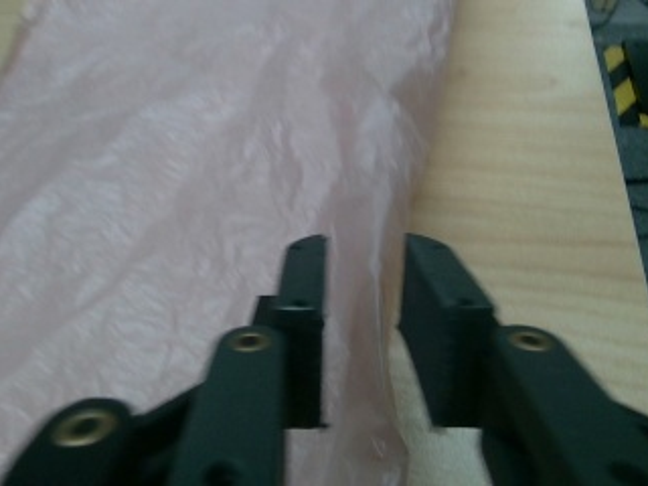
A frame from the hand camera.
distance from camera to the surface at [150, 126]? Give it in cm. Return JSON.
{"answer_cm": 20.8}

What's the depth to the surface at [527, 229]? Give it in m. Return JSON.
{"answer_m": 0.166}

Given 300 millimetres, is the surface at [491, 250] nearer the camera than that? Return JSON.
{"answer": true}

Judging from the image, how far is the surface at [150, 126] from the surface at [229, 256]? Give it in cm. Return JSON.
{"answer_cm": 8.6}

